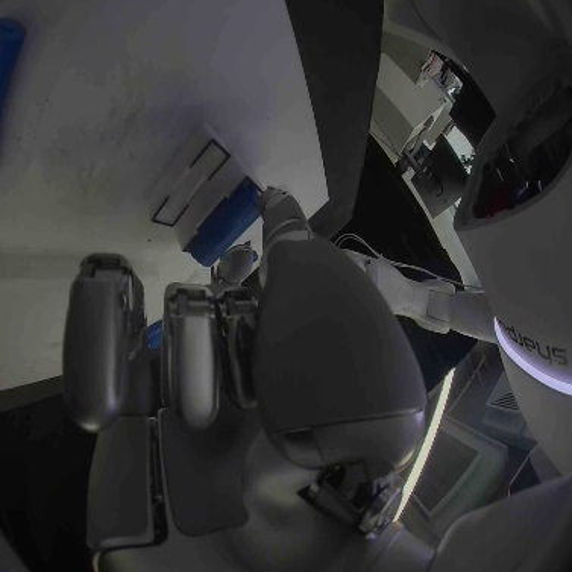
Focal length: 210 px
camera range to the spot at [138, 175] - 8.5cm
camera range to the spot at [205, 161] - 10.0cm
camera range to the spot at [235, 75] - 8.0cm
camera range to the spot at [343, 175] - 30.5cm
